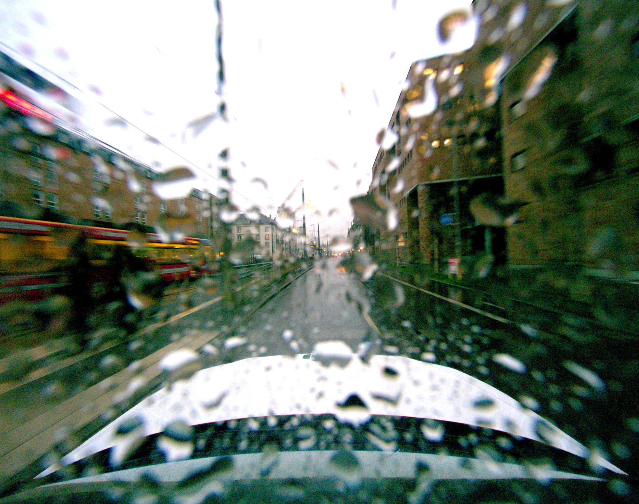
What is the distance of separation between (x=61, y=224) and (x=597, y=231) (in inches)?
881

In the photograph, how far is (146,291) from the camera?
498 centimetres

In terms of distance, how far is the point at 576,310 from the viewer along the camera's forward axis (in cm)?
675

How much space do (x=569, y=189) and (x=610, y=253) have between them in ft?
15.8

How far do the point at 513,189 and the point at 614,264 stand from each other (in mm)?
7548

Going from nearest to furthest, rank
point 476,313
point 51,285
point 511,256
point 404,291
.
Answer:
point 476,313, point 51,285, point 511,256, point 404,291

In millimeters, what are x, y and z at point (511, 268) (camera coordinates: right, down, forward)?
(13237, 1128, 18142)

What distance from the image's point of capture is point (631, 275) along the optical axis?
10887 mm

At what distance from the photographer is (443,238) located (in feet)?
99.5

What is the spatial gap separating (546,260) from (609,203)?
4.75m

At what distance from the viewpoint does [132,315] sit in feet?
16.0

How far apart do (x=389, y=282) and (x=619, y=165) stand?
17143 mm

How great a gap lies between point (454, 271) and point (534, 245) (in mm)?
5955

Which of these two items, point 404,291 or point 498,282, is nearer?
point 498,282

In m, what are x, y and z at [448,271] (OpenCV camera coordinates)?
(7.17, 1.08, 14.72)

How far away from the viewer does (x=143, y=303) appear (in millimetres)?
4939

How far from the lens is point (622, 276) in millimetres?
11212

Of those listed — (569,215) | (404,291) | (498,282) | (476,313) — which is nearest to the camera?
(476,313)

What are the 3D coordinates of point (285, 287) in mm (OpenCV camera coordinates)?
(-1650, 1660, 12549)

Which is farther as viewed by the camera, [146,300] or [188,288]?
[188,288]

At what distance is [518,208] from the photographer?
64.4 feet

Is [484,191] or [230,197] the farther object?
[484,191]

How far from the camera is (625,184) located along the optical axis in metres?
11.0
